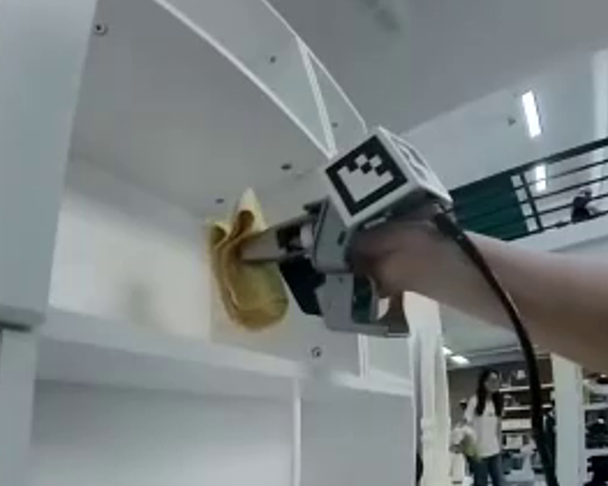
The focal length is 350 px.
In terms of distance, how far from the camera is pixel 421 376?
1.535m

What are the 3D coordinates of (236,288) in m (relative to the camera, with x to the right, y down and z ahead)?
(-0.069, 0.047, 0.373)

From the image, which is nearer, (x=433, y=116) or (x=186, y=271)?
(x=186, y=271)

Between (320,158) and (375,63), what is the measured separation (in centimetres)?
317.3

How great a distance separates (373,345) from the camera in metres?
0.708

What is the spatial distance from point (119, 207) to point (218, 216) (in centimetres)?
20.2

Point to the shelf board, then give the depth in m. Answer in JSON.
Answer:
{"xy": [167, 355], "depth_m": 0.168}

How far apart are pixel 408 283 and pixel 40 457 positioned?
40.5cm

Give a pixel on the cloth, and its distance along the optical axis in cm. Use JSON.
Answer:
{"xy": [241, 271], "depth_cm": 37.9}

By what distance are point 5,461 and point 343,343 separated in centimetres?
40.6

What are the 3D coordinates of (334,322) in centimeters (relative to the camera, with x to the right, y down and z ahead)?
(2.8, 6.7, 31.4)

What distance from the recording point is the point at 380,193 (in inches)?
11.67

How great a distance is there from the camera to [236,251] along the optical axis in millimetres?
381

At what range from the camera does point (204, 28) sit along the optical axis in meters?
0.610

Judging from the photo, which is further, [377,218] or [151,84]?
[151,84]

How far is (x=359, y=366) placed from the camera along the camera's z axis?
1.407ft

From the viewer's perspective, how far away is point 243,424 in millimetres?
567

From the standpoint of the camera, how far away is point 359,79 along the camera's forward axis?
3.419m

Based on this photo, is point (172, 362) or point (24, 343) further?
point (172, 362)
